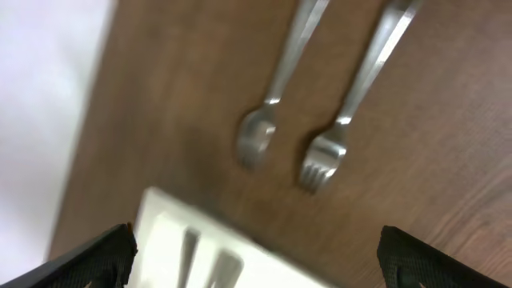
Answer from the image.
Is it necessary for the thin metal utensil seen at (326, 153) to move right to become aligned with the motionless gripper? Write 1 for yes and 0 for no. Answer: 0
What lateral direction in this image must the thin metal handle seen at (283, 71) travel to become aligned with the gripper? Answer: Left.
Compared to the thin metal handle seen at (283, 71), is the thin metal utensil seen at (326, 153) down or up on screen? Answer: Down.
